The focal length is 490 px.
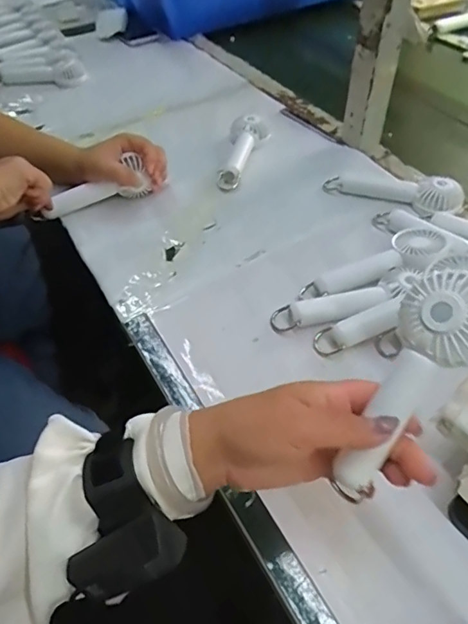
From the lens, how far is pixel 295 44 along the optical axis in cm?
111.5

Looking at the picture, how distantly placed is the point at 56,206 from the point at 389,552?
51.7cm

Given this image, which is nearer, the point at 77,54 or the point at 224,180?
the point at 224,180

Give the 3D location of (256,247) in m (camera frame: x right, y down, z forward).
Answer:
(0.027, -0.075, 0.566)

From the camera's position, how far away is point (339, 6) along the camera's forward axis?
1.103 meters

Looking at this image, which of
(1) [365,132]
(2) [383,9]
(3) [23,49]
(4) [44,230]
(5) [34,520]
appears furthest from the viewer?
(3) [23,49]

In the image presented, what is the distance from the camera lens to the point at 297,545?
0.347 meters

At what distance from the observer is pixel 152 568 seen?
27.0 cm

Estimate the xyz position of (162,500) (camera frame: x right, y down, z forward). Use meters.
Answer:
(-0.046, 0.121, 0.312)

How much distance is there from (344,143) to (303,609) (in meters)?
0.605

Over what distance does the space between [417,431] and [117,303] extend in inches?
12.93

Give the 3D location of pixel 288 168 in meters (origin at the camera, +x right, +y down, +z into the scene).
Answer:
(0.077, -0.200, 0.678)

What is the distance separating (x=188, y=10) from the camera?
1.021m

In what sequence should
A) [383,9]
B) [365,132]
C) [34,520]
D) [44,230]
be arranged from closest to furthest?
[34,520] → [383,9] → [365,132] → [44,230]

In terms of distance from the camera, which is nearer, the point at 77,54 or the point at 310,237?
the point at 310,237

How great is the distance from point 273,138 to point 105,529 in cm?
58.3

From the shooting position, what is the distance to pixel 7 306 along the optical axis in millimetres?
812

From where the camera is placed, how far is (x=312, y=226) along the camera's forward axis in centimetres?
59.7

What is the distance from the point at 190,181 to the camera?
660mm

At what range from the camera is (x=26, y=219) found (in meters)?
0.869

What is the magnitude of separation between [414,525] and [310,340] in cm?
18.3

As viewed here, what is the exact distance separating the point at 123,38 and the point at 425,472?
105.2 cm
